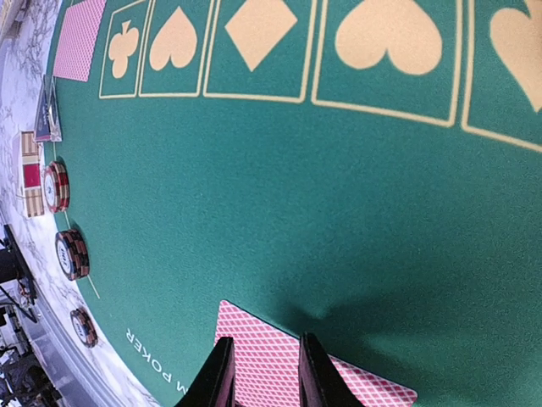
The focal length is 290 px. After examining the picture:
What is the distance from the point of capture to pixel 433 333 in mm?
75

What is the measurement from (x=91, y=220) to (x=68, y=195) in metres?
0.04

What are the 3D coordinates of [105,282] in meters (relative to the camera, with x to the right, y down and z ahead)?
(-0.112, 0.057, 0.179)

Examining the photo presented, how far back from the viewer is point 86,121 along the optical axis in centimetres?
16.3

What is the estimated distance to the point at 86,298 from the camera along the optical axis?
207 mm

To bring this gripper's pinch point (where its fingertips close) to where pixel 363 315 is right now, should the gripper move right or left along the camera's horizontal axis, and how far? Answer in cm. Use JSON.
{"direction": "right", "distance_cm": 3.1}

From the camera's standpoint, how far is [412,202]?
0.07m

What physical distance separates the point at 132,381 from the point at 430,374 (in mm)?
231

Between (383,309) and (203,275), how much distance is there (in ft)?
0.25

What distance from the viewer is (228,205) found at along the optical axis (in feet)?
0.36

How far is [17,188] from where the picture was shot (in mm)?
248

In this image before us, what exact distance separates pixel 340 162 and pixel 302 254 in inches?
1.29

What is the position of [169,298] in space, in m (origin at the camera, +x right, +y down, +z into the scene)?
(-0.048, 0.049, 0.139)

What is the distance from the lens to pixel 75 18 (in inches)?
6.54

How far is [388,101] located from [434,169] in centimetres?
2.3

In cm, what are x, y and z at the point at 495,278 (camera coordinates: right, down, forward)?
(6.6, 2.2, 6.3)

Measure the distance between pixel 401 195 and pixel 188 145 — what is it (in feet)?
0.27

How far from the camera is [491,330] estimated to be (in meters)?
0.06

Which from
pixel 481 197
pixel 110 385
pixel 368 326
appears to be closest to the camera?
pixel 481 197

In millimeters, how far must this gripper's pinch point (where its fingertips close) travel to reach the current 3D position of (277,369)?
24

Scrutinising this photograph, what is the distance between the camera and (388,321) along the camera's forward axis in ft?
0.27

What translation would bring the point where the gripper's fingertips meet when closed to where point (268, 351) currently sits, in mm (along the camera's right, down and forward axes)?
(0, 10, 16)

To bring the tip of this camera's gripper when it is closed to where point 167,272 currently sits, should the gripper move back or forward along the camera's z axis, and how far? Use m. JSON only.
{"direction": "forward", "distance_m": 0.042}

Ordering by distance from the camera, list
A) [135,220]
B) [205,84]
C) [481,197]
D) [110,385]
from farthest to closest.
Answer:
[110,385]
[135,220]
[205,84]
[481,197]

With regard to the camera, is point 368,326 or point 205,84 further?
point 205,84

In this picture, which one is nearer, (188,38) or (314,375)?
(314,375)
